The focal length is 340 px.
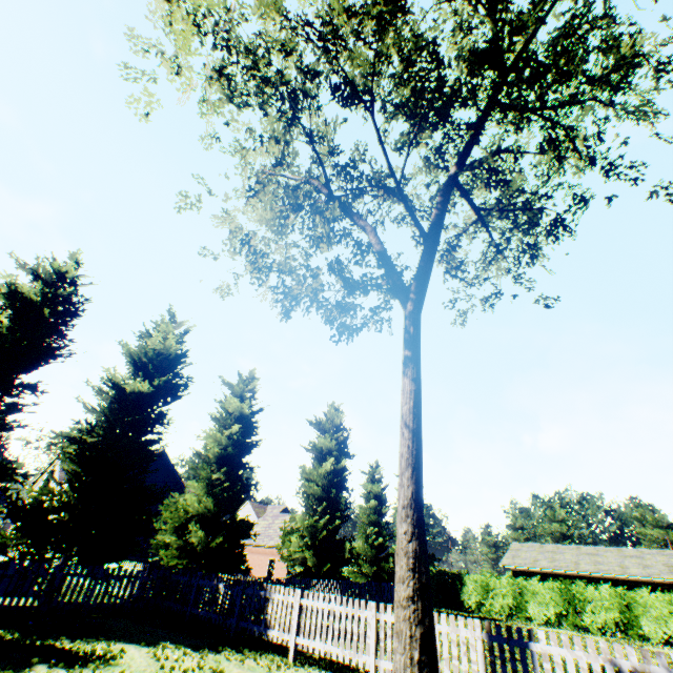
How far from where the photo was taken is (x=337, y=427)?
28.7m

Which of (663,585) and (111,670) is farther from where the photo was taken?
(663,585)

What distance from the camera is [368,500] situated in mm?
31094

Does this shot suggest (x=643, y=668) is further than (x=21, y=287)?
No

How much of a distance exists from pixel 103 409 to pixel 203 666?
10790mm

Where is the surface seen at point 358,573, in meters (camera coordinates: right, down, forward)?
(1.79, 19.67, 27.91)

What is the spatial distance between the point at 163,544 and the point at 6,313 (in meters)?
12.4

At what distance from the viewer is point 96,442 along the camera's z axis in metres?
13.8

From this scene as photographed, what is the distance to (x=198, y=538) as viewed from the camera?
637 inches

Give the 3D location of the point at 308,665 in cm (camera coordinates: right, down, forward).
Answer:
(-73, 858, 878)

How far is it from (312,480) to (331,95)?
24832 mm

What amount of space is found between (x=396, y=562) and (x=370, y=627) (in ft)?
9.17

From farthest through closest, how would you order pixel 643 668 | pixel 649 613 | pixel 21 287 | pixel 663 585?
pixel 663 585
pixel 649 613
pixel 21 287
pixel 643 668

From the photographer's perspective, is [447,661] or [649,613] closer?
[447,661]

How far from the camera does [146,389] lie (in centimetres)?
1453

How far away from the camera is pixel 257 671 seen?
25.7ft

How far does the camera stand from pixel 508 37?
34.9 feet

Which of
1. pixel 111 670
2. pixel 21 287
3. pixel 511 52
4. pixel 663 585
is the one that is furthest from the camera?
pixel 663 585

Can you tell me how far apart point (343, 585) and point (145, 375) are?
700 inches

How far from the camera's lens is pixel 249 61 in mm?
12453

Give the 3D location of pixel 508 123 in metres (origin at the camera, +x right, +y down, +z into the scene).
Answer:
(7.07, -8.76, 13.84)

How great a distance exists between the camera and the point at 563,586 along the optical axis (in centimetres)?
2545

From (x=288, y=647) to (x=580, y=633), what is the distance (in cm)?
2226
